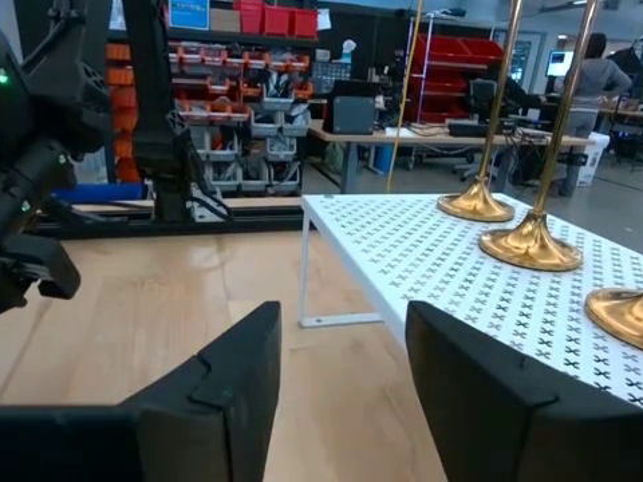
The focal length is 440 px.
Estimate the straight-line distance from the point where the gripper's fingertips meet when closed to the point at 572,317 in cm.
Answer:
17.6

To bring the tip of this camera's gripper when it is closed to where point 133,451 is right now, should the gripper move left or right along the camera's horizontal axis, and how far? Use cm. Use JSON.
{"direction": "left", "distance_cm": 2.1}

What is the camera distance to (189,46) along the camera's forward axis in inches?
78.72

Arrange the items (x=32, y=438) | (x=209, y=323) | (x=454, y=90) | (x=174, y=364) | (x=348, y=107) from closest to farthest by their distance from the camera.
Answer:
(x=32, y=438) < (x=174, y=364) < (x=209, y=323) < (x=348, y=107) < (x=454, y=90)

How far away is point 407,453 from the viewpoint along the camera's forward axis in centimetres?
31.1

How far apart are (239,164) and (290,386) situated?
2.003m

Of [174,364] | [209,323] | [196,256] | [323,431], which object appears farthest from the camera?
[196,256]

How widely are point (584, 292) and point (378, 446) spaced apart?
17.3 centimetres

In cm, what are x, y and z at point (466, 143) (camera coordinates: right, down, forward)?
(79.0, -53.0, 241.5)

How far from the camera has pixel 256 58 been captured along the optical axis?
2.094m

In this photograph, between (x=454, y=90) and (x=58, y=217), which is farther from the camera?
(x=454, y=90)

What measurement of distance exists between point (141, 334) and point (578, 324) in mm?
362

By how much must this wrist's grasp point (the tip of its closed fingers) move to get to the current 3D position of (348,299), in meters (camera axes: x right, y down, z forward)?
(0.026, 0.049, 0.400)

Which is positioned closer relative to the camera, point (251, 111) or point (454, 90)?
point (251, 111)

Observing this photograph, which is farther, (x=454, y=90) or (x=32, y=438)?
(x=454, y=90)

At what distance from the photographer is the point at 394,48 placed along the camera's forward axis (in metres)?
3.802

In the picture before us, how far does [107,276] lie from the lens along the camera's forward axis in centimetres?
51.4

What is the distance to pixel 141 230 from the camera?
0.631 meters

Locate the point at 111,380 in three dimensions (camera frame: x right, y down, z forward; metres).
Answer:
(-0.174, 0.116, 0.350)

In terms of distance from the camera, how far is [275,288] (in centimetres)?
52.1

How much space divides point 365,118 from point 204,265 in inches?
71.79

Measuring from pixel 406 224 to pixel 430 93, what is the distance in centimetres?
420.3

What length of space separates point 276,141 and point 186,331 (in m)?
1.915

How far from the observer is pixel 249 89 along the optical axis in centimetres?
213.1

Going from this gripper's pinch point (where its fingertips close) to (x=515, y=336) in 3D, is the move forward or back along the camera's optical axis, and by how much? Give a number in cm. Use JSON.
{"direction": "forward", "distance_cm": 10.1}

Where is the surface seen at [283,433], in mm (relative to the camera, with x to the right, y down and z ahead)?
(-29, 142, 318)

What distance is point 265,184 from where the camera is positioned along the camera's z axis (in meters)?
2.301
